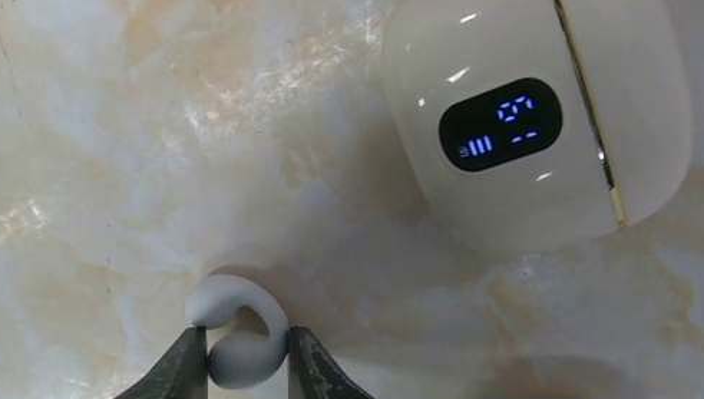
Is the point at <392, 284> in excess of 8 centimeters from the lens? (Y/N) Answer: Y
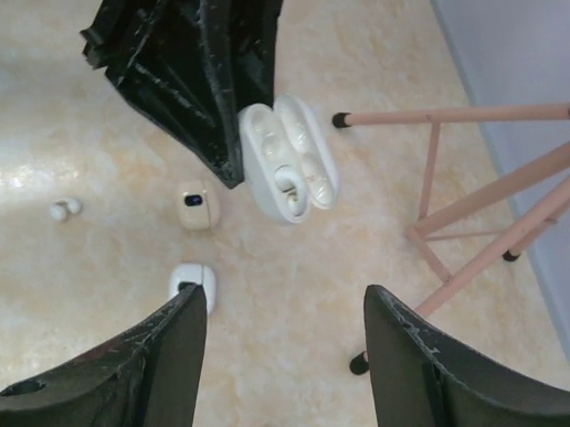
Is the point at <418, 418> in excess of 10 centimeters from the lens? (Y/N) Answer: N
